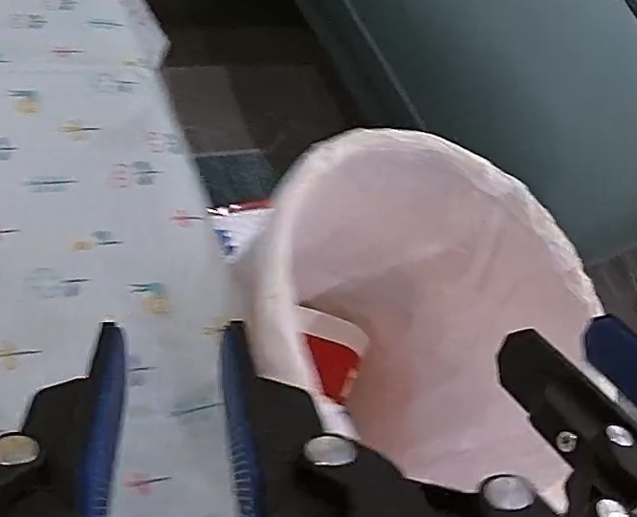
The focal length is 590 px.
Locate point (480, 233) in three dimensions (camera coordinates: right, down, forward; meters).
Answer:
(0.120, -0.016, 0.424)

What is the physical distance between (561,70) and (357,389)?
47.1 cm

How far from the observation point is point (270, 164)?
37.18 inches

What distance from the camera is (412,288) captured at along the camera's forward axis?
0.477 m

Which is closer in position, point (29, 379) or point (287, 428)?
point (287, 428)

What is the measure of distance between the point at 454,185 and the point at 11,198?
283 millimetres

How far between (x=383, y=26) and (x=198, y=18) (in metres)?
0.500

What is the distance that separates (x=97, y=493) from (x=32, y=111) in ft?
0.901

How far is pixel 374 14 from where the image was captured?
710mm

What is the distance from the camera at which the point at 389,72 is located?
2.306ft

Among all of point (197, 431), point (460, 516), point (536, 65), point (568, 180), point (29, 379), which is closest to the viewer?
point (460, 516)

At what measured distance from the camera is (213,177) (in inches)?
34.68

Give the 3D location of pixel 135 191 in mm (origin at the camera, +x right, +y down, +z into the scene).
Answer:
(-94, -34, 293)

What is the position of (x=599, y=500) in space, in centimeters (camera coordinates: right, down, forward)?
(6.2, 5.1, 10.7)

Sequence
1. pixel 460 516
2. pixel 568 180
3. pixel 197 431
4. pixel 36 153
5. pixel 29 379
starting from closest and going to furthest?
pixel 460 516 < pixel 29 379 < pixel 197 431 < pixel 36 153 < pixel 568 180

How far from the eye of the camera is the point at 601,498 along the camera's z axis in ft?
0.354

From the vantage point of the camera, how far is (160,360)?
257 mm

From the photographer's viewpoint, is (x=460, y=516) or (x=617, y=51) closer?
(x=460, y=516)

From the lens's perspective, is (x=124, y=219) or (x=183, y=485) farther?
(x=124, y=219)

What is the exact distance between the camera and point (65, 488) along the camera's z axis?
70 millimetres

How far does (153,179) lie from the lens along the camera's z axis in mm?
301

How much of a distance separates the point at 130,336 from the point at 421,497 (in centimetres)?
20.5

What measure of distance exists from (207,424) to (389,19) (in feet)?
1.945
